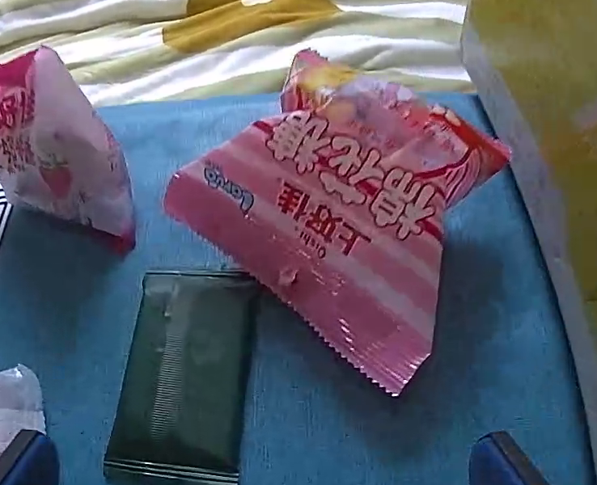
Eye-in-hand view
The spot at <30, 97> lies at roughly 18.4 cm from the camera.
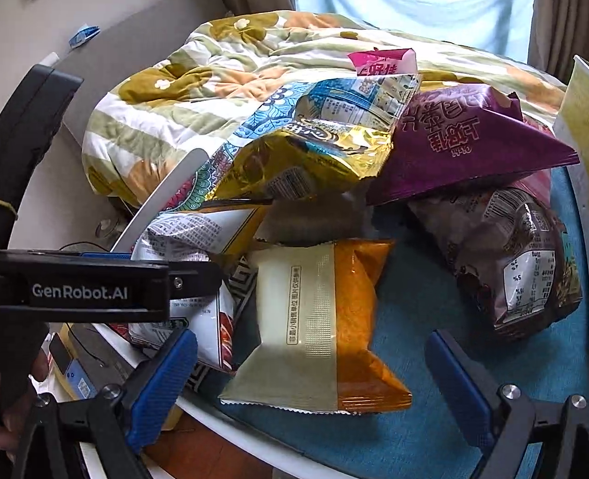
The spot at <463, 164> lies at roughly 14.0 cm from the camera.
